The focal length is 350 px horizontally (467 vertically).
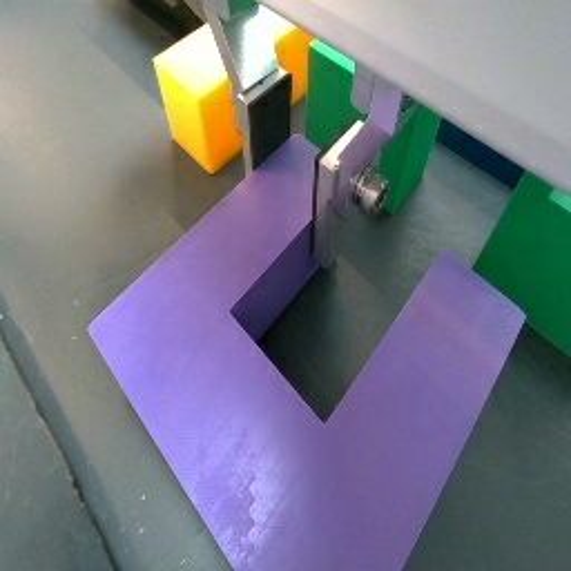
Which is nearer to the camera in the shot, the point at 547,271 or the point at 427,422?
the point at 427,422

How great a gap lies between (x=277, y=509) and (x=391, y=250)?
0.356ft

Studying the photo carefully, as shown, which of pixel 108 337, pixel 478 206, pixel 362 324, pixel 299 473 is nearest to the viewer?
pixel 299 473

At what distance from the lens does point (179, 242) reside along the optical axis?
0.442ft

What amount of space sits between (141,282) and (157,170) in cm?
8.4

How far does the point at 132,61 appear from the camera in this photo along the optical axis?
0.797ft

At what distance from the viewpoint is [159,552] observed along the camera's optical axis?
116mm

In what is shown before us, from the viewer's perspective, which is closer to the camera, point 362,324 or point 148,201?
point 362,324

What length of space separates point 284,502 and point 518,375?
0.107 meters

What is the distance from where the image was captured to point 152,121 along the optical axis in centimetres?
21.3

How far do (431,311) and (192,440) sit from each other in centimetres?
8.4

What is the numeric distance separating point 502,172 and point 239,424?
0.563 ft

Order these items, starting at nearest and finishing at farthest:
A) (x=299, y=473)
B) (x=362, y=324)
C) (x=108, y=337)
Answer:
1. (x=299, y=473)
2. (x=108, y=337)
3. (x=362, y=324)

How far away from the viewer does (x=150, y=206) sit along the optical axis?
18.3cm

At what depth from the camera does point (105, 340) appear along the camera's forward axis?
11.7 cm

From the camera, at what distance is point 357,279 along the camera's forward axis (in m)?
0.160

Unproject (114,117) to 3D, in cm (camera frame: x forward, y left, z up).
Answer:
(21.7, 10.3, 7.9)

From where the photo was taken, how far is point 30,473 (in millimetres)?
112

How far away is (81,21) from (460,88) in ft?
1.005

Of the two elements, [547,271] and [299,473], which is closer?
[299,473]

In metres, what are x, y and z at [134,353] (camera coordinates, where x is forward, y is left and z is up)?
(0.114, 0.048, -0.017)

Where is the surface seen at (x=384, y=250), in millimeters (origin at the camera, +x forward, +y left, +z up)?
(167, -51, 12)

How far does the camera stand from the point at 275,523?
0.300ft
